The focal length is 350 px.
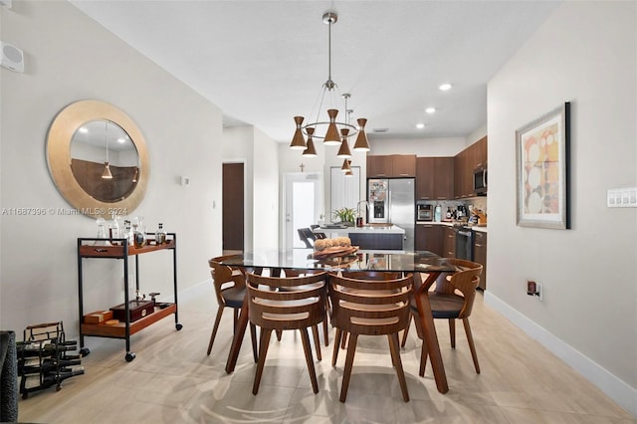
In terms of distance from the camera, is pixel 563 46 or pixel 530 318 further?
pixel 530 318

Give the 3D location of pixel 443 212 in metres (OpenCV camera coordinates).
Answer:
(2.65, 0.01, 7.40)

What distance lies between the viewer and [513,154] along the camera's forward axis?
139 inches

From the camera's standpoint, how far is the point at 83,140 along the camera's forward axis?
9.09 ft

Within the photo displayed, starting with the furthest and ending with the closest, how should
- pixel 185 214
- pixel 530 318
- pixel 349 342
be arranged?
pixel 185 214 → pixel 530 318 → pixel 349 342

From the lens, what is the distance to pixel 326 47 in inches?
129

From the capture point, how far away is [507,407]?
1981mm

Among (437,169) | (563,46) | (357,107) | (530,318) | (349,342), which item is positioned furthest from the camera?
(437,169)

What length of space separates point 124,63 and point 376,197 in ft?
16.8

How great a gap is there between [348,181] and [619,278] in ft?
18.7

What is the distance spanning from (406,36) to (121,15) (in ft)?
7.77

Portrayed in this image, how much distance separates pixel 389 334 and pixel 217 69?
324 centimetres

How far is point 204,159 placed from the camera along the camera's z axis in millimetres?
4727

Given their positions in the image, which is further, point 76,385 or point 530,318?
point 530,318

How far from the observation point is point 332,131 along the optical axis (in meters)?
2.82

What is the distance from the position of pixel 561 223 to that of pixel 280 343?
2.40 metres

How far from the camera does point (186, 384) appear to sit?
225cm

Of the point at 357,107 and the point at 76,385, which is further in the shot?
the point at 357,107

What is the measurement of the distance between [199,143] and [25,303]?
107 inches

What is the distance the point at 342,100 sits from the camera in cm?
487

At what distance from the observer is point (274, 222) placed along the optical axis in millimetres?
7707

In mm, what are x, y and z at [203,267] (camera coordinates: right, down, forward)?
(-1566, 753, 4758)

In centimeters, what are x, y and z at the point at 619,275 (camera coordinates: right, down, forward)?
(179, 38, 207)
